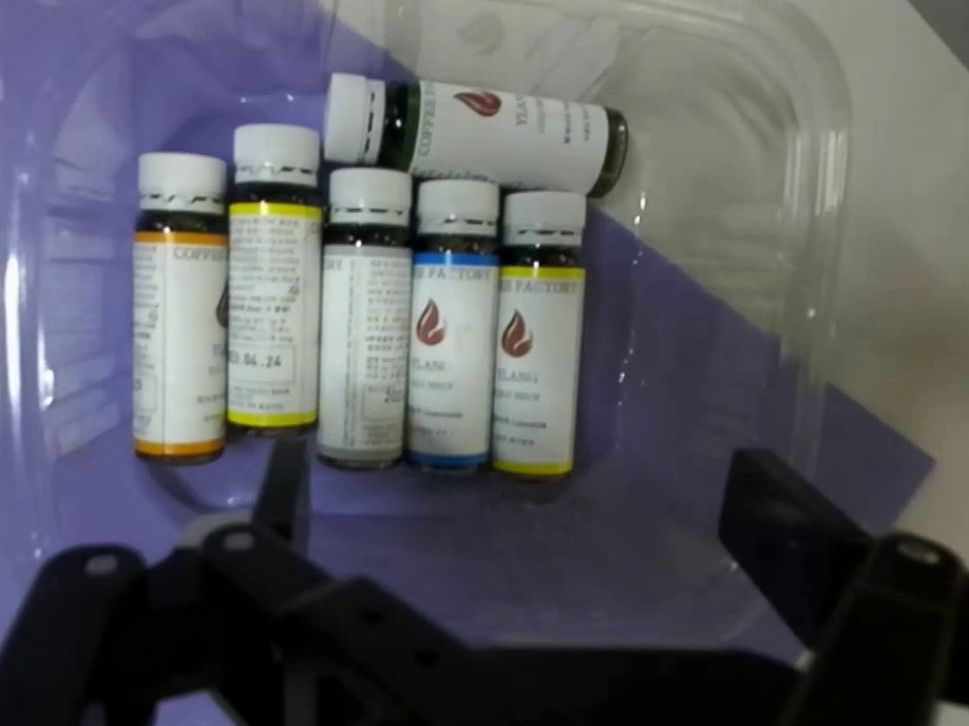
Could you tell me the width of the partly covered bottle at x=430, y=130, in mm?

23 mm

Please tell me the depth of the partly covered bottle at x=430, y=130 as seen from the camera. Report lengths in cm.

19.6 cm

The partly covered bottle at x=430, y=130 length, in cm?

7.9 cm

